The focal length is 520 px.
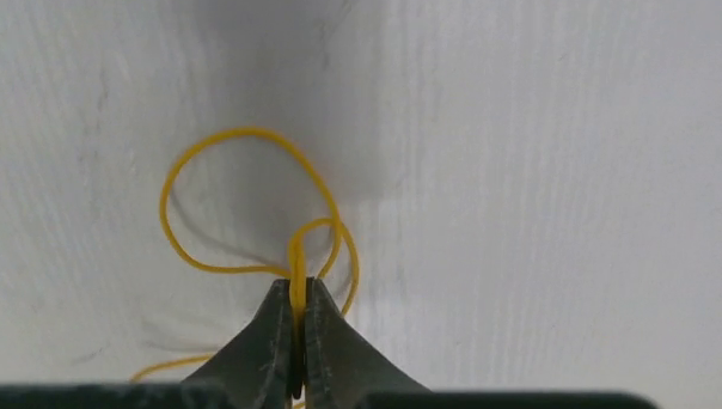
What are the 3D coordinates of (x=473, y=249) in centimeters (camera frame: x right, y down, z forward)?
(3.4, 1.4, 16.1)

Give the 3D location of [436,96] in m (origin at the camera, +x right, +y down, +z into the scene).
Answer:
(0.019, -0.027, 0.135)

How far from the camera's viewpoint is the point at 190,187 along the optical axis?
0.14m

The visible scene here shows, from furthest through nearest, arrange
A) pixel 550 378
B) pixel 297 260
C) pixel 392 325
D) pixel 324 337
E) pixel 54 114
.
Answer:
pixel 550 378
pixel 392 325
pixel 297 260
pixel 54 114
pixel 324 337

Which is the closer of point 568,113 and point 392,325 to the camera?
point 568,113

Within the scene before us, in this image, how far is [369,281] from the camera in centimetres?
16.3

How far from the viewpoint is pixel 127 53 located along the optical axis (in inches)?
4.67

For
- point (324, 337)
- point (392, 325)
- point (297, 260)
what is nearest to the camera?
point (324, 337)

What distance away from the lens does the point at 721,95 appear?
0.475 feet

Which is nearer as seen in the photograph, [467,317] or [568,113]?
[568,113]

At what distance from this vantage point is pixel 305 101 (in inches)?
5.15

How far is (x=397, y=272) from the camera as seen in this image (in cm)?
16.3

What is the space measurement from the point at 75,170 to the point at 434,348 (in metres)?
0.13

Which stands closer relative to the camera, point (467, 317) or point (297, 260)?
point (297, 260)

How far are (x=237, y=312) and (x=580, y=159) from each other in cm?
11.2

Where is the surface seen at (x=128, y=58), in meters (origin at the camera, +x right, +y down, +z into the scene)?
(-0.056, -0.035, 0.119)

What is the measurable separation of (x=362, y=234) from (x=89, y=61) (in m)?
0.09

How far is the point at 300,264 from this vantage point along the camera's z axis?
153 millimetres

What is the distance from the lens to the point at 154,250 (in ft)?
0.48

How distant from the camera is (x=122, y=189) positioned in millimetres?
136

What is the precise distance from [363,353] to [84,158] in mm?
93

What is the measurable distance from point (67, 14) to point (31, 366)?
0.12 meters
